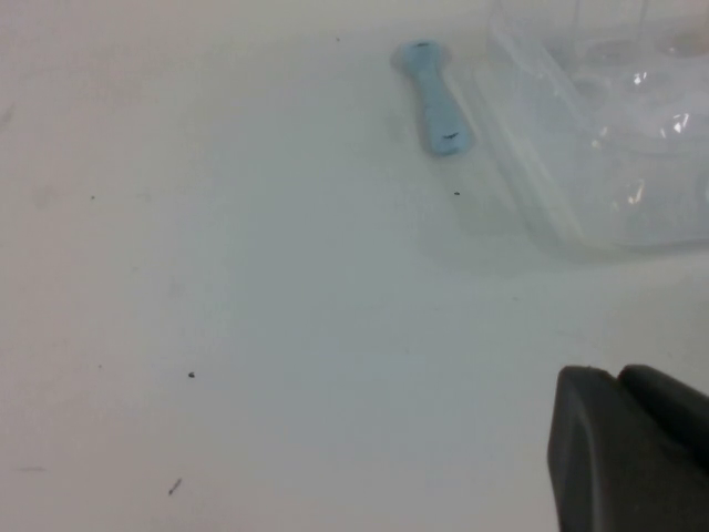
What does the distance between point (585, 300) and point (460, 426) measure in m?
0.083

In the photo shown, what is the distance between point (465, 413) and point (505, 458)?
0.023 m

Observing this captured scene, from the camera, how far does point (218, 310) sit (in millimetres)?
307

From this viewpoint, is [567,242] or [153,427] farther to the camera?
[567,242]

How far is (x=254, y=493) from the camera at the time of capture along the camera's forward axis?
24.2cm

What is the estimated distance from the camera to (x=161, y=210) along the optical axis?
36.5 cm

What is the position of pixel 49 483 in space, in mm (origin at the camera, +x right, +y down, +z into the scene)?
(-114, 79, 253)

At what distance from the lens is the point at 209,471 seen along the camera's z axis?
0.820ft

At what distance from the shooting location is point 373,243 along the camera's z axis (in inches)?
12.97

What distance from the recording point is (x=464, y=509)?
0.757 ft

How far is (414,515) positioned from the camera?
0.758 ft

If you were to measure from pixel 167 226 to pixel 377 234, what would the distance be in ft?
0.365

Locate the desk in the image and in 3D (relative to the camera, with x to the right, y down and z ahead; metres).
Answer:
(223,278), at (-0.064, 0.003, 0.323)

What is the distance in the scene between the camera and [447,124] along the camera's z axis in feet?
1.299

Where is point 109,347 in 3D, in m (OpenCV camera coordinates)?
(-0.109, 0.033, 0.297)

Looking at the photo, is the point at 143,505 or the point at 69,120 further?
the point at 69,120

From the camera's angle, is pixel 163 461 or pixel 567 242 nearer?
pixel 163 461

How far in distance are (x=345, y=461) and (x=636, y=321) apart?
13.2 cm
